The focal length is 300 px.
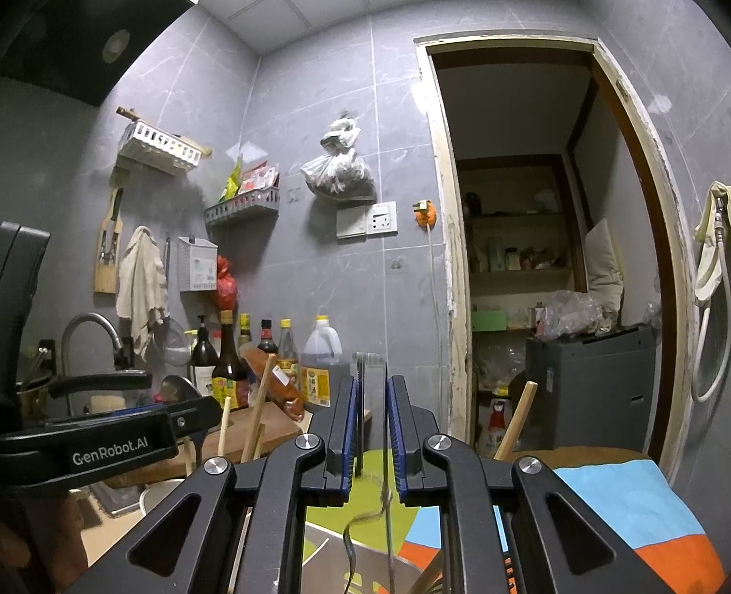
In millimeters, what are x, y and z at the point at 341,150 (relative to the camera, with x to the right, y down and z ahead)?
(-67, -409, 754)

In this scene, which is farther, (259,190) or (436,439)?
(259,190)

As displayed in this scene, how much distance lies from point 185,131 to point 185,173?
161 millimetres

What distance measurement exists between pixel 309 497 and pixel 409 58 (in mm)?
1153

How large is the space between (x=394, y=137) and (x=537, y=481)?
889 millimetres

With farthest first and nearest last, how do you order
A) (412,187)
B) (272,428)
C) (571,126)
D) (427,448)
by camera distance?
(571,126), (412,187), (272,428), (427,448)

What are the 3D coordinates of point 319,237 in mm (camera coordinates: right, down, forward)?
(-132, -172, 837)

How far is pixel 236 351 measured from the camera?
71.9cm

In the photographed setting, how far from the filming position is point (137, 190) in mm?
623

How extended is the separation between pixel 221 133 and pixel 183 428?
3.798 ft

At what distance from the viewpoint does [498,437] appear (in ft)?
4.573

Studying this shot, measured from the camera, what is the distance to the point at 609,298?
3.675 feet

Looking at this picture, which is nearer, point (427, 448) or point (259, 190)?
point (427, 448)

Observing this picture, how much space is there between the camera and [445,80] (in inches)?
44.65

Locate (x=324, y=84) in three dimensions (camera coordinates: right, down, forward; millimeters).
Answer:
(-151, -788, 890)

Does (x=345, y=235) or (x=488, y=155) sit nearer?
(x=345, y=235)

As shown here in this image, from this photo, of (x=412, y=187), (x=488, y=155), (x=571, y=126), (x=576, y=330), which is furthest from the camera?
(x=488, y=155)

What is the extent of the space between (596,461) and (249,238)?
107.4 centimetres

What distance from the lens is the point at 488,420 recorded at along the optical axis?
61.12 inches

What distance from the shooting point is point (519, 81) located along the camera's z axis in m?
1.038

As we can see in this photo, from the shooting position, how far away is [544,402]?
1021mm

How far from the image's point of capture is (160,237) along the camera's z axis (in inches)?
28.06

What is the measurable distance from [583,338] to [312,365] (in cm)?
95.9
